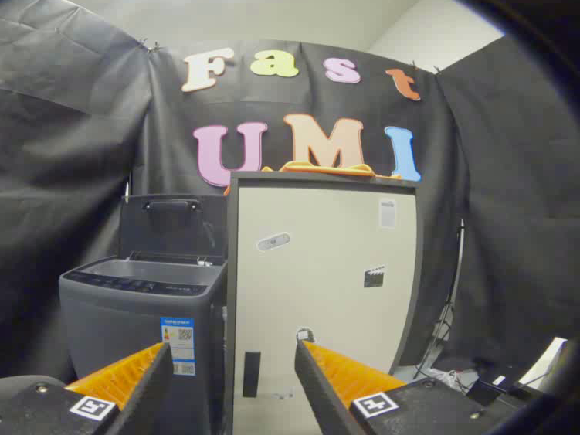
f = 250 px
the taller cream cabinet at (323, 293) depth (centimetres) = 43.3
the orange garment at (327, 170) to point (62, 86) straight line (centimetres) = 88.7
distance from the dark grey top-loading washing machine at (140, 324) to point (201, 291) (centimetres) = 14.0
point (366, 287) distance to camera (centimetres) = 44.6
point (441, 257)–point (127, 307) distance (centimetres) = 128.3
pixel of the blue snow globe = No blue snow globe in view
